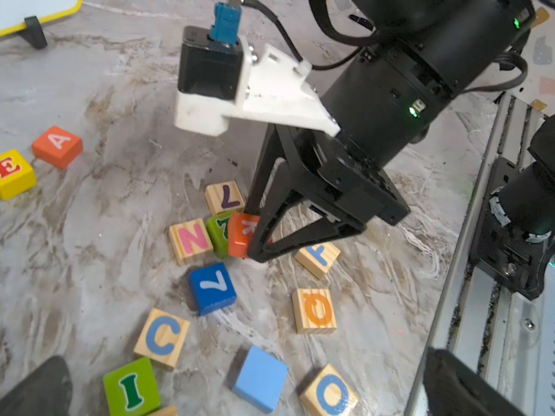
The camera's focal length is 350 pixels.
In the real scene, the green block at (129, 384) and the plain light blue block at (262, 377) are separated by 9 cm, point to point.
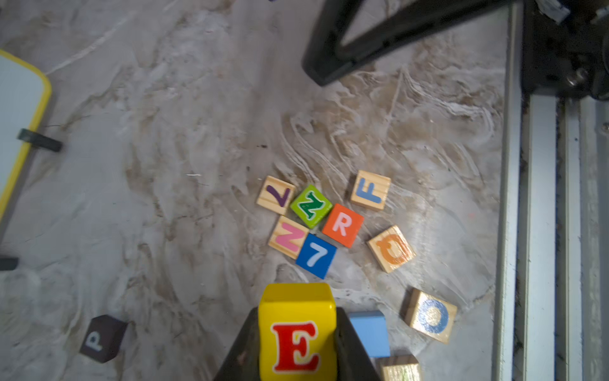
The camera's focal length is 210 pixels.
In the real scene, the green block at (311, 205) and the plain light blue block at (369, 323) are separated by 10 cm, point to point.
